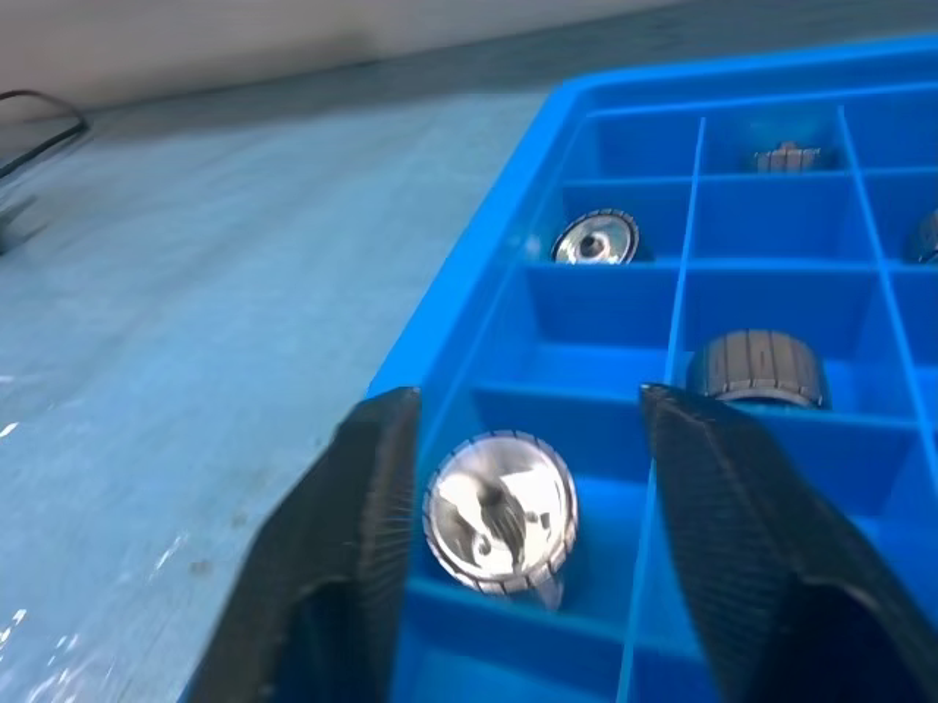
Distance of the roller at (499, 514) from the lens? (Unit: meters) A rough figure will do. About 0.14 m from the camera.
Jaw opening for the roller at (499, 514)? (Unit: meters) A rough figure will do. The roller at (499, 514): about 0.04 m.
